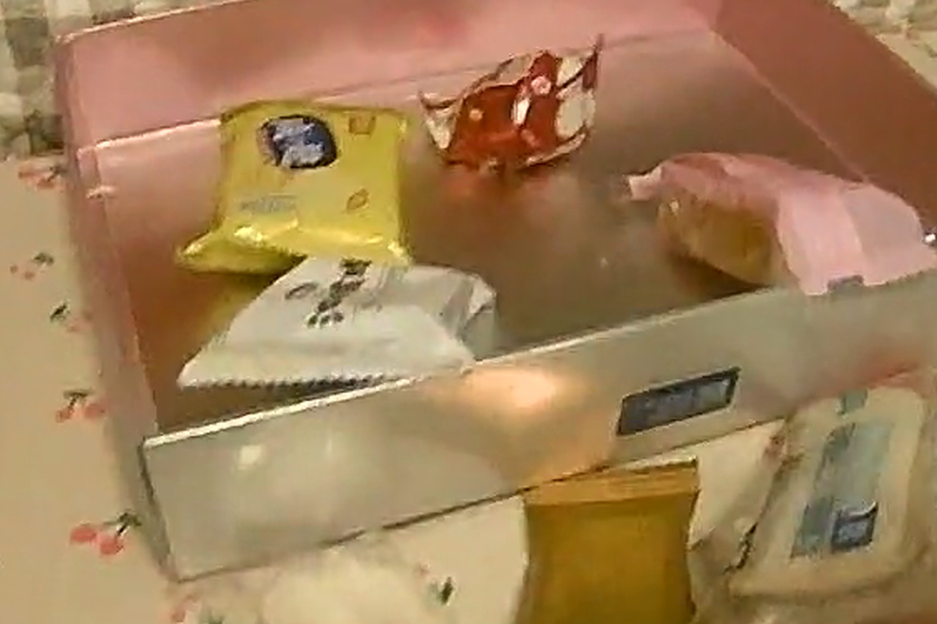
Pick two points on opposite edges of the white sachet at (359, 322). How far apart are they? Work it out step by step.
Real size ≈ 6.7 cm
Edge pixels: (228, 322), (488, 322)
Size in the image = 488 − 228 = 260 px
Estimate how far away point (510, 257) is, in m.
0.365
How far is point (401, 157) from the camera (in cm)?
40.1
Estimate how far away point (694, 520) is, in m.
0.294
